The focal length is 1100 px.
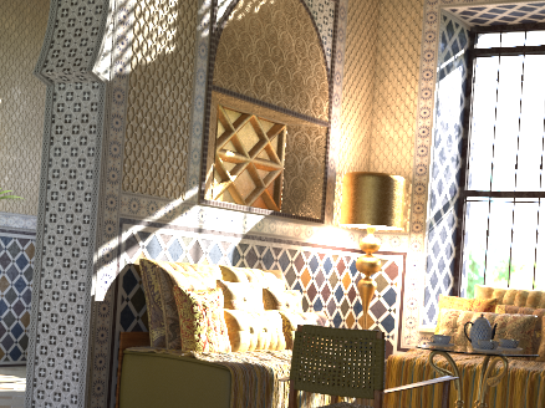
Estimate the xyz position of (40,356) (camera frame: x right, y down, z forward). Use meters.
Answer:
(-2.08, 1.37, 9.94)

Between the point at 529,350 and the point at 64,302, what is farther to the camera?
the point at 529,350

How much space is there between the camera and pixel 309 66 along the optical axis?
501 inches

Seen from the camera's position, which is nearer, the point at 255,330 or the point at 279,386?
the point at 279,386

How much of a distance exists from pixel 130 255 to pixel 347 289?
4.16 metres

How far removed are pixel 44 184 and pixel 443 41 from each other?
588 cm

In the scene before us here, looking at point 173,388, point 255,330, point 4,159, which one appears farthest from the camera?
point 4,159

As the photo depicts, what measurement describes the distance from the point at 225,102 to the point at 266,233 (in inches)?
58.3

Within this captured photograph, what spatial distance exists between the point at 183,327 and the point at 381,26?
591cm

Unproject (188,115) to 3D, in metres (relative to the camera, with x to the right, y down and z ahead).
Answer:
(-0.81, -0.86, 10.85)

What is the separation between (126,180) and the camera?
10093 mm

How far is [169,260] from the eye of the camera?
10629mm

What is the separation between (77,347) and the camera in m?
9.72

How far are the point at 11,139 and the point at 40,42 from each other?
1517 millimetres

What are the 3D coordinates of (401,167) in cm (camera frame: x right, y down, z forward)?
(161, -46, 1377)

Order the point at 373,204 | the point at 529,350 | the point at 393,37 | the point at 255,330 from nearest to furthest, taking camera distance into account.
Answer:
1. the point at 255,330
2. the point at 529,350
3. the point at 373,204
4. the point at 393,37

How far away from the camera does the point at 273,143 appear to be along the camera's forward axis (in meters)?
12.7

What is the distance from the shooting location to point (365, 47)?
45.5ft

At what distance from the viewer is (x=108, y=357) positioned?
9907mm

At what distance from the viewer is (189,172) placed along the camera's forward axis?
35.7 feet

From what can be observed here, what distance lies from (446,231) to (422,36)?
2466 mm

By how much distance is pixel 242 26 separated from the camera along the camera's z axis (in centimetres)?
1157

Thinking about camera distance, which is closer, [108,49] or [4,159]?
[108,49]
